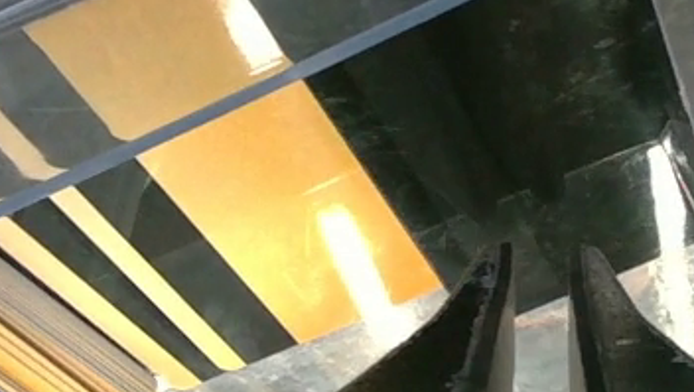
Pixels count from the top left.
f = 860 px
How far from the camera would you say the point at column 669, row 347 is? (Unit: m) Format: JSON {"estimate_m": 0.094}
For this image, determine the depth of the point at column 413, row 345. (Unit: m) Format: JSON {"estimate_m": 0.100}
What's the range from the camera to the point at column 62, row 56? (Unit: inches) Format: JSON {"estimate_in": 6.0}
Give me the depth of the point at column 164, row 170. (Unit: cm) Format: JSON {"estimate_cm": 17.0}
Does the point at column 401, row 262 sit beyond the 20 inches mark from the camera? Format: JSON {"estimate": false}
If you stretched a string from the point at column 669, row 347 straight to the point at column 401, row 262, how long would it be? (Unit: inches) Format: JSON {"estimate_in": 3.9}
